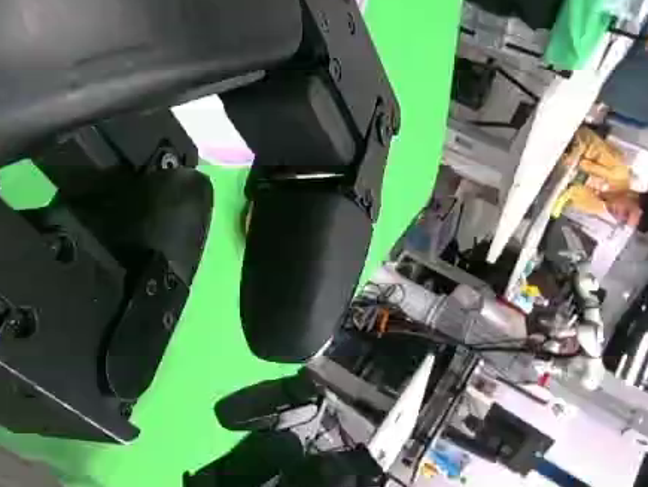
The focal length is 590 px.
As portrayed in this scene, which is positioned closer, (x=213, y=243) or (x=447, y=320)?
(x=213, y=243)

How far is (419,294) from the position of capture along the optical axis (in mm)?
2806

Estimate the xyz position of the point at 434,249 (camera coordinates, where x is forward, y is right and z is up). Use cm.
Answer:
(314.2, 58.3, -3.0)

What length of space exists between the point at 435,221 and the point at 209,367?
107.46 inches

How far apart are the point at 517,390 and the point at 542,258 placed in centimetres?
73.5

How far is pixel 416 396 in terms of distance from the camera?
68.23 inches

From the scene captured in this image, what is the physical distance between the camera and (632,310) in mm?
5112

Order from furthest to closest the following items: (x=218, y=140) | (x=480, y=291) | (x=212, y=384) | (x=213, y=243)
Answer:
(x=480, y=291) → (x=212, y=384) → (x=213, y=243) → (x=218, y=140)

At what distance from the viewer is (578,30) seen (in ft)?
3.12

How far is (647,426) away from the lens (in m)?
2.50

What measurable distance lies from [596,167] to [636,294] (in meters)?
2.64

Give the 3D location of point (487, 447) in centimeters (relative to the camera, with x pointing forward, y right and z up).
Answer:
(291.9, 79.8, -99.9)

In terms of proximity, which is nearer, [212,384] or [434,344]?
[212,384]

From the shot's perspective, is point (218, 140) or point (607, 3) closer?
point (218, 140)

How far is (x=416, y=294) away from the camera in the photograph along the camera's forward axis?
2810 millimetres

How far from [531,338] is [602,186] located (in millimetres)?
1014

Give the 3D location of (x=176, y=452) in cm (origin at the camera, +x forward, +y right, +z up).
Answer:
(53.9, -13.4, -19.0)

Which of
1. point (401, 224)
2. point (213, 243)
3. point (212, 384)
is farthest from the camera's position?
point (401, 224)

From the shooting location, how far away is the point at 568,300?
254.6 centimetres

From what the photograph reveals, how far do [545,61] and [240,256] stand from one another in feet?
2.60

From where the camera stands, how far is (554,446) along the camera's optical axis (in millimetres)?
3083

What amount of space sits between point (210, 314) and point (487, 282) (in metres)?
2.60

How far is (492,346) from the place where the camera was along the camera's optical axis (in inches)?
103.61
